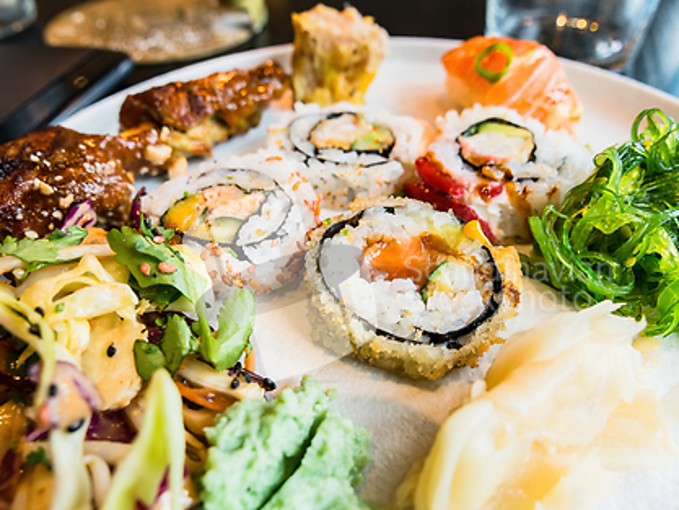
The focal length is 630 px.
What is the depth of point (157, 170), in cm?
19.5
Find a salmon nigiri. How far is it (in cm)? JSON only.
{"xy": [513, 80], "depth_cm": 20.3}
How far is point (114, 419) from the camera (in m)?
0.128
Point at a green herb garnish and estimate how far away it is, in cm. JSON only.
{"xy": [38, 248], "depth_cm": 14.1}
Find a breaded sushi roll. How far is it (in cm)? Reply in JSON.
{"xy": [409, 287], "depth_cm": 15.7}
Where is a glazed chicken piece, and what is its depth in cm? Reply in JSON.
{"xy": [204, 108], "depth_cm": 19.8}
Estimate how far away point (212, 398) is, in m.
0.132
